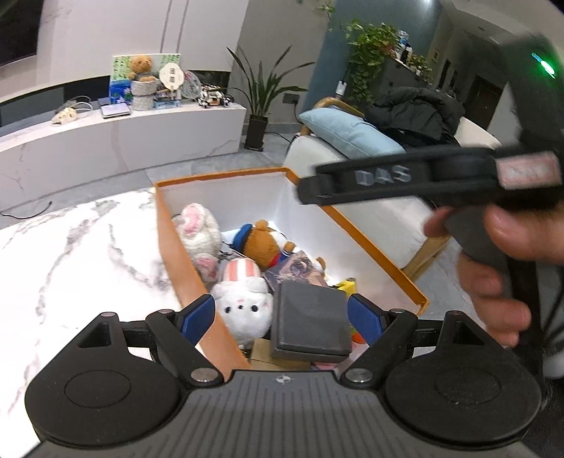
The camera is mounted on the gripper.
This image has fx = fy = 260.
How far off is the picture card at (296, 270) from whoever took this picture in millimetres?
296
The blue cushion at (349, 134) and the dark grey case at (308, 324): which of them is farther from the lens?
blue cushion
What distance separates the marble table at (71, 254) from the camera in millimetres?
302
Do you think the surface at (238, 218) or the blue cap at (241, 236) is closer to the camera?
blue cap at (241, 236)
Between the blue cushion at (349, 134) and the picture card at (296, 270), how far is it in millimetres?
601
Estimate the real-world distance between the blue cap at (241, 236) and the white-pink crochet bunny at (197, 229). I need it in millimetres.
70
Is the camera closer to the surface at (264, 269) than to the striped hat at (241, 270)? Reply YES or NO.
NO
I'd like the distance from the camera to the surface at (454, 93). I need it in millimetres.
3410
